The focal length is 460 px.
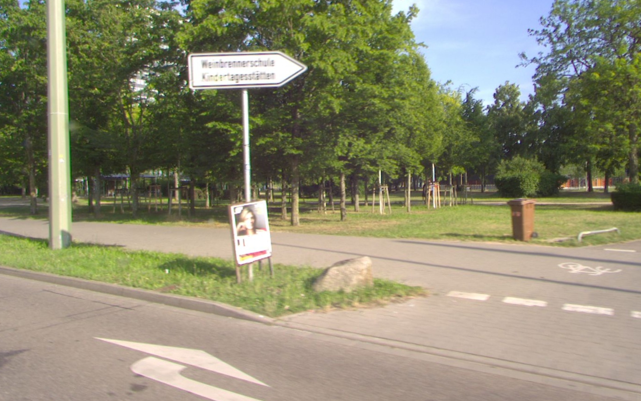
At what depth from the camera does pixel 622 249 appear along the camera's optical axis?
8690mm

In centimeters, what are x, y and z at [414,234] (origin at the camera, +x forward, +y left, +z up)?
(1171, -245, -84)

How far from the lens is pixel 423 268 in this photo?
25.0ft

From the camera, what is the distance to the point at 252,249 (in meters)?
7.04

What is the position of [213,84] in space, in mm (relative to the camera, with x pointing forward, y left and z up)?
(6910, 1592, 1661)

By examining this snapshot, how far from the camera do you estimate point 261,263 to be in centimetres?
746

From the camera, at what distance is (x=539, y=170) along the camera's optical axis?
38.1m

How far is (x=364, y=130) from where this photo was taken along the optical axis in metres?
13.9

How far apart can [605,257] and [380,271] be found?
13.6 ft

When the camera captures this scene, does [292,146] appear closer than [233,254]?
No

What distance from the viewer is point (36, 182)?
1008 inches

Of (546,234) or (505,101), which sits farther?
(505,101)

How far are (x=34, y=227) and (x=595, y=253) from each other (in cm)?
1781

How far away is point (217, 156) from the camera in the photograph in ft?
54.6

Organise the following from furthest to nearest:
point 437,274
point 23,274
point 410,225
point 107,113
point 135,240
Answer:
point 107,113 → point 410,225 → point 135,240 → point 23,274 → point 437,274

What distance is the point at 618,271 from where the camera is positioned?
6.82 meters

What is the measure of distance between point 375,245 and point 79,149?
656 inches

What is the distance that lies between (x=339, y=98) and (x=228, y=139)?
3.70 m

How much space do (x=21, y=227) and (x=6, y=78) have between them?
9.51m

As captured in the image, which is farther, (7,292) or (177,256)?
(177,256)

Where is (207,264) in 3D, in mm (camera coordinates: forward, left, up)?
(8478, 2041, -1121)

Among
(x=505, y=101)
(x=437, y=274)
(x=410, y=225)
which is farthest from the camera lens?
(x=505, y=101)

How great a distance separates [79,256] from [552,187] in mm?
39217
